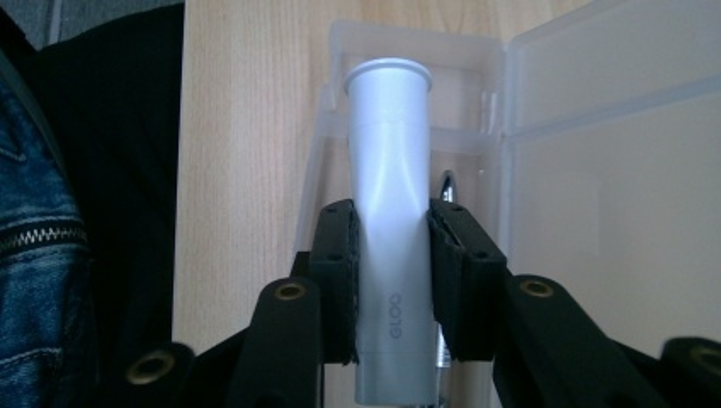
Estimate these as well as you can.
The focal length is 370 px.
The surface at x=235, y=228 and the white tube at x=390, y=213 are 3.4 inches apart.
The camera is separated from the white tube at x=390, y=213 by 3.4 inches.
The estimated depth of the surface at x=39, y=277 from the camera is 6.8 inches.
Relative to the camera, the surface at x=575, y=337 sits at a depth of 2.1 inches.
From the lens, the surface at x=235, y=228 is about 5.9 inches away.
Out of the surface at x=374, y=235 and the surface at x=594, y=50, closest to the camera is the surface at x=374, y=235.
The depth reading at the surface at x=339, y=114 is 6.3 inches.
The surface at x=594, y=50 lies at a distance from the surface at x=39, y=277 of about 11.1 inches.
